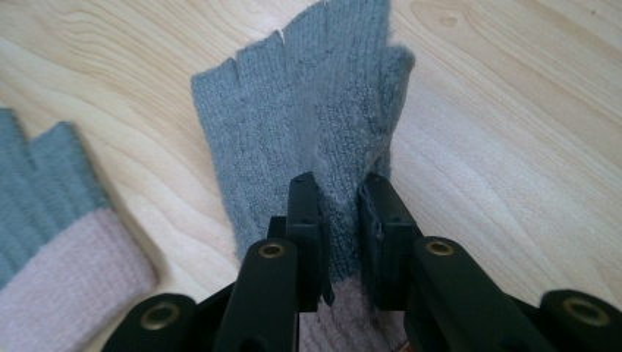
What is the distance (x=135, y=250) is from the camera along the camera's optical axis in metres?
0.171

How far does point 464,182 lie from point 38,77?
0.264 metres

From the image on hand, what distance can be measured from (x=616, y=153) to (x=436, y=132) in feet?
0.300

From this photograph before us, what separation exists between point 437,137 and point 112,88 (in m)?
0.195

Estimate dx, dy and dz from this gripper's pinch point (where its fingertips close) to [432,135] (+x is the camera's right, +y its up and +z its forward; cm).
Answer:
(5.8, 3.1, 6.1)

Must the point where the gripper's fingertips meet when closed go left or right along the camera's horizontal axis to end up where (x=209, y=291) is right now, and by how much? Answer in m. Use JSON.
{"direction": "left", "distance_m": 0.063}

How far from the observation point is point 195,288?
0.171m

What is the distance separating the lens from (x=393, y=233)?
2.88 inches

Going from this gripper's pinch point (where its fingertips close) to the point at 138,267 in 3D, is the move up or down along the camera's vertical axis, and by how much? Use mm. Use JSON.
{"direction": "down", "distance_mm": 40}

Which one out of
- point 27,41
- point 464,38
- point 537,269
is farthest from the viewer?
point 27,41

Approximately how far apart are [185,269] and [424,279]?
146 mm

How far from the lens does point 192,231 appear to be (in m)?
0.176

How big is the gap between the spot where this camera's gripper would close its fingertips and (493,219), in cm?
10.2

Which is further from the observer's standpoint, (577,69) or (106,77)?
(106,77)

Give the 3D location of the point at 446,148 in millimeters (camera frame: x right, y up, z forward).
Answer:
(74, 15, 172)

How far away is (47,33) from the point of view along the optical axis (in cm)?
20.5

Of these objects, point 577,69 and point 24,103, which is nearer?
point 577,69

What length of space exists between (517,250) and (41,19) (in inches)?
12.50

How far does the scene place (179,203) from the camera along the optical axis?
0.179m

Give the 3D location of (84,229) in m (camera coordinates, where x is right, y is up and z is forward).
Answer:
(-0.120, -0.028, 0.168)

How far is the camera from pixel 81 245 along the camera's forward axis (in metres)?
0.167

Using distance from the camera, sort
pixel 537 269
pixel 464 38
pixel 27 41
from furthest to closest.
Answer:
pixel 27 41 → pixel 464 38 → pixel 537 269

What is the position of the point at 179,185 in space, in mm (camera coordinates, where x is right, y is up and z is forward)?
(-74, -5, 181)

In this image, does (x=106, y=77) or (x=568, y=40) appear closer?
(x=568, y=40)

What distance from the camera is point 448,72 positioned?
0.178 m

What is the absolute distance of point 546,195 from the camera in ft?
0.538
